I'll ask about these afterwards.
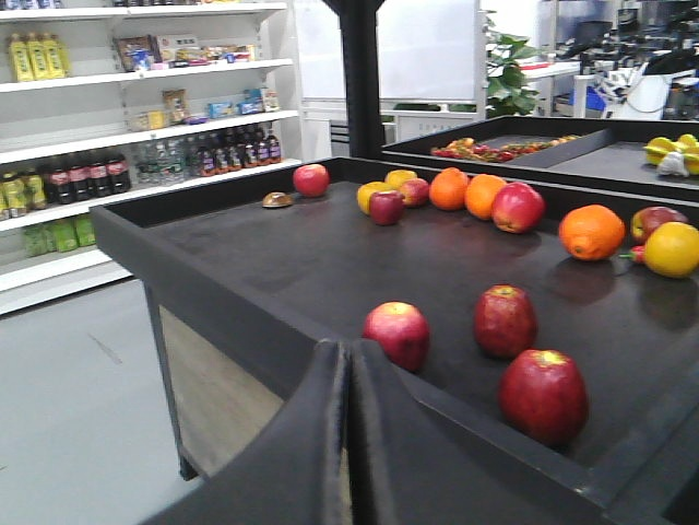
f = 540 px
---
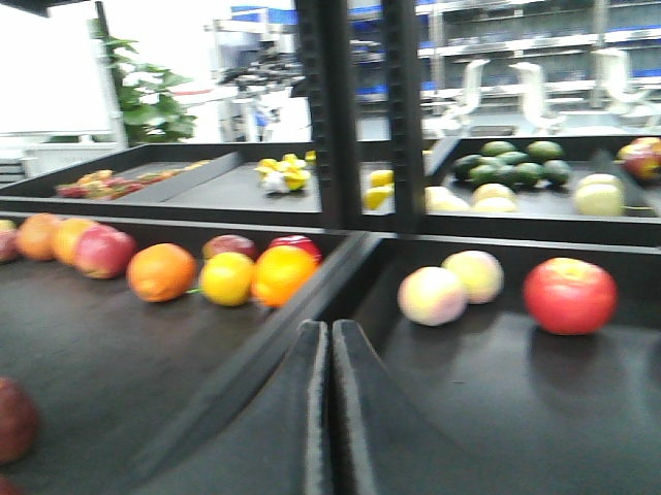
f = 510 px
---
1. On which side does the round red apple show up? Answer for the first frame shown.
Right.
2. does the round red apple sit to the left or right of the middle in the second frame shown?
Left.
